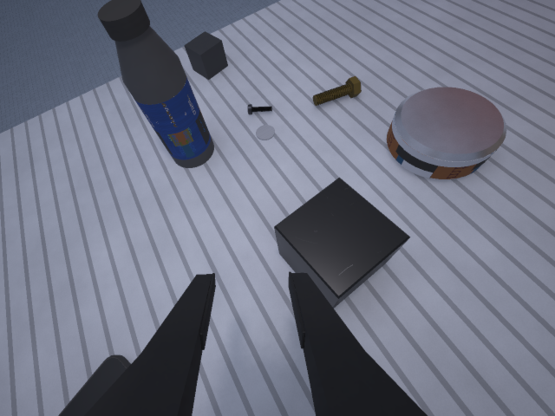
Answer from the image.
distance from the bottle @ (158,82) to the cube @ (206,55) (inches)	6.3
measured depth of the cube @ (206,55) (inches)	13.0
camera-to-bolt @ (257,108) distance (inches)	12.3
